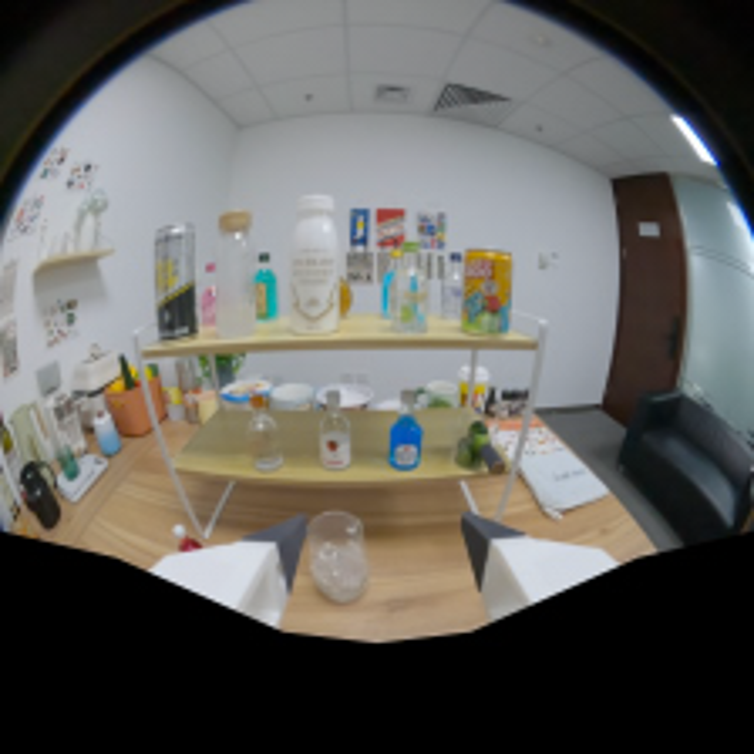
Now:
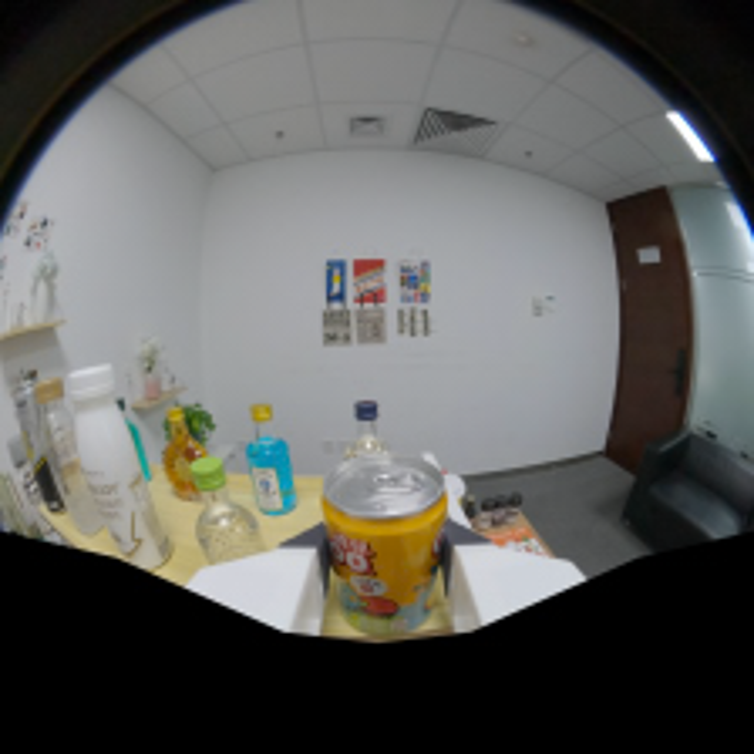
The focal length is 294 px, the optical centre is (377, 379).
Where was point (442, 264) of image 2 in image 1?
[457, 216]
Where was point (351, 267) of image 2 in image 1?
[374, 215]
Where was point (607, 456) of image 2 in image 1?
[603, 409]
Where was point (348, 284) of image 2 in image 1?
[371, 230]
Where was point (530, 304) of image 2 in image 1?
[536, 259]
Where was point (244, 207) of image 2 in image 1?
[271, 159]
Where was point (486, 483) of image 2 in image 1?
hidden
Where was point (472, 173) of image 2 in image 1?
[487, 139]
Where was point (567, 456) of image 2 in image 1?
[566, 404]
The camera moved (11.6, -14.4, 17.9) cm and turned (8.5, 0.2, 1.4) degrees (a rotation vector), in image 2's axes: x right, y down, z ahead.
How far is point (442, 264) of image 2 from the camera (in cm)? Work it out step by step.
In image 1: (457, 216)
Lens distortion: too large to triangulate
Depth: about 186.0 cm
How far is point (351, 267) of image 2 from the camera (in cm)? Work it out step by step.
In image 1: (374, 215)
Lens distortion: too large to triangulate
Depth: about 182.8 cm
